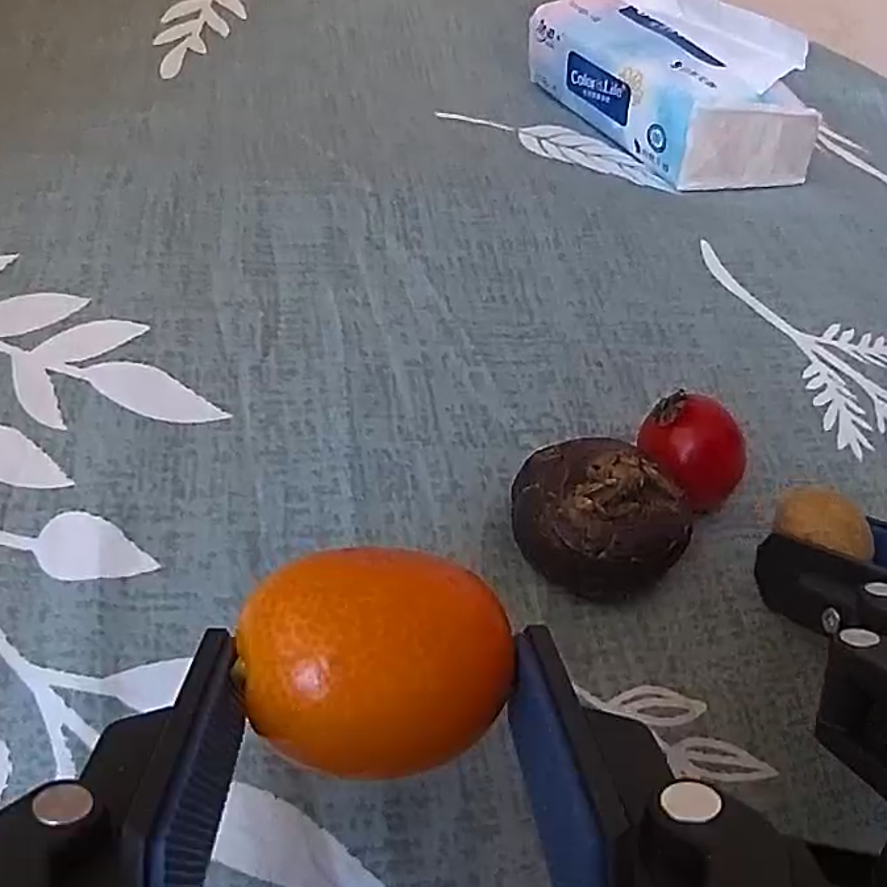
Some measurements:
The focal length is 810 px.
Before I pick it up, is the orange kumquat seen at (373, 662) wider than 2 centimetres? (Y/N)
Y.
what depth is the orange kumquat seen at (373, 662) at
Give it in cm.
10.3
